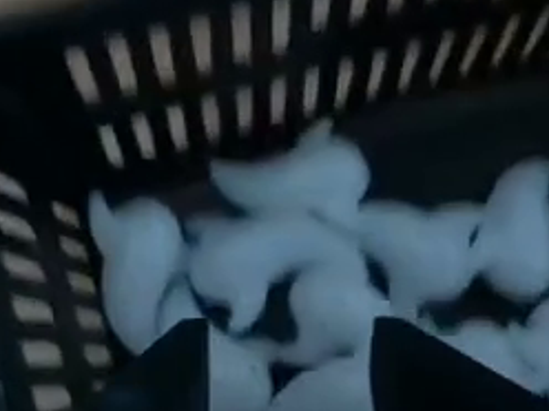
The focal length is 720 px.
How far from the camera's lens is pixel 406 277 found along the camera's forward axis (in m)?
0.143

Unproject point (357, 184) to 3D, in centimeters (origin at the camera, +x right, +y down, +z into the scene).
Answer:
(1.7, -0.4, 14.8)

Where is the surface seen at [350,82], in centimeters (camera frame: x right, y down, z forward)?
(1.5, -2.5, 14.6)

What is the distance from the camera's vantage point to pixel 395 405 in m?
0.094

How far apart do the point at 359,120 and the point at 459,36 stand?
27 mm

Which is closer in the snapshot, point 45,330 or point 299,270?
point 45,330

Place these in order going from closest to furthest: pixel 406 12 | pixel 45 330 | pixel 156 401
pixel 156 401 → pixel 45 330 → pixel 406 12

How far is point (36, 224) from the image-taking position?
0.388 feet

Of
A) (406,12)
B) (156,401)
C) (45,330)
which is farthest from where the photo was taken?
(406,12)

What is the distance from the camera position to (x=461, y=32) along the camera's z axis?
0.143 metres

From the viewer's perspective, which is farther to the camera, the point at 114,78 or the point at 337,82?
the point at 337,82

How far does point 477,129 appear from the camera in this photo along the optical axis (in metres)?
0.160

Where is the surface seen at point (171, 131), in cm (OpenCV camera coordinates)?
(-2.0, -1.4, 13.7)

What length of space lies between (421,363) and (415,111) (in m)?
0.082

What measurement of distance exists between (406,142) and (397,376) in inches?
2.96

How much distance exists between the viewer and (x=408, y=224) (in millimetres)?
146

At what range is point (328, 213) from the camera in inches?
5.72

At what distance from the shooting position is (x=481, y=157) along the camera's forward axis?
0.158 metres

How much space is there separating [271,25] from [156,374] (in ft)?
0.216

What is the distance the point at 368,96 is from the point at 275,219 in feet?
0.111

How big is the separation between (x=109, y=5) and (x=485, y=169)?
3.48 inches

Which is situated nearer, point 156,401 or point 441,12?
point 156,401

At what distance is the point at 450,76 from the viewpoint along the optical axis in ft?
0.511
